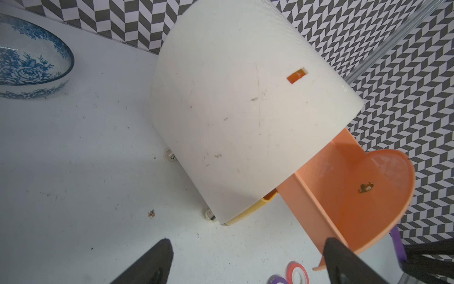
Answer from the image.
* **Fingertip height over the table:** 18.8 centimeters
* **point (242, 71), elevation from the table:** 21.8 centimeters
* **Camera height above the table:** 27.9 centimeters
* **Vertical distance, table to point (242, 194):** 16.2 centimeters
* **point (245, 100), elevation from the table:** 20.9 centimeters
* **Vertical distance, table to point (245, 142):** 19.2 centimeters
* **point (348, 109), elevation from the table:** 25.0 centimeters
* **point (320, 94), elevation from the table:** 24.4 centimeters
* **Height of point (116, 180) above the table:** 0.0 centimeters
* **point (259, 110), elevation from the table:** 21.3 centimeters
